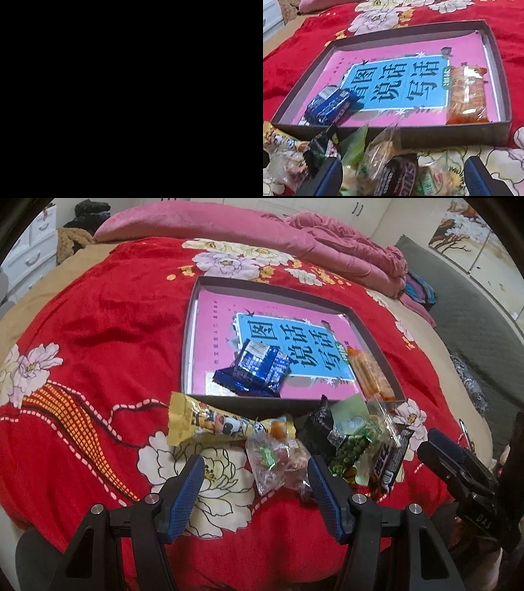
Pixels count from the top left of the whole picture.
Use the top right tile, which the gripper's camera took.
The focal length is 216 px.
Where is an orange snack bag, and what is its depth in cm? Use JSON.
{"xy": [467, 94], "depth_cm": 22.0}
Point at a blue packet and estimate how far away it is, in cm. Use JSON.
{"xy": [330, 105], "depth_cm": 26.7}
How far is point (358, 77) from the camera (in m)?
0.341
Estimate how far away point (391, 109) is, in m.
0.268
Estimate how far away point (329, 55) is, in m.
0.403
